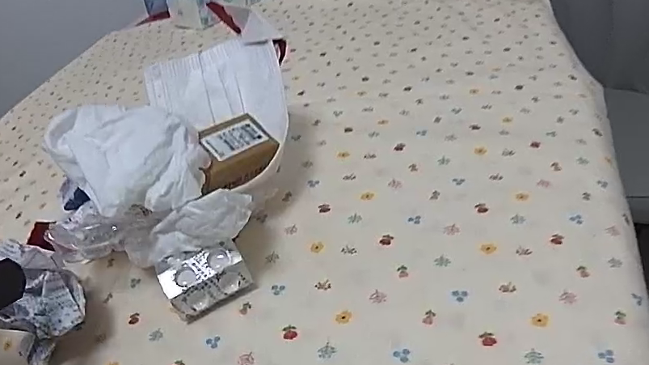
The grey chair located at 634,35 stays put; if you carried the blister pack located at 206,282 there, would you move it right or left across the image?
Right

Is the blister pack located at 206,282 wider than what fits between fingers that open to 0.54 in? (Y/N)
Y

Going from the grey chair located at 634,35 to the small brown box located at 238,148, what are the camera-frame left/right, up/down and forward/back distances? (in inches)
26.3 in left / 15.4 in down / 24.1 in back

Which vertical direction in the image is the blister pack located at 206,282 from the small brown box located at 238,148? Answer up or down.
Down

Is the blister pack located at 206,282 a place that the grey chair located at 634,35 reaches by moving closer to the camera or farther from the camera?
Closer

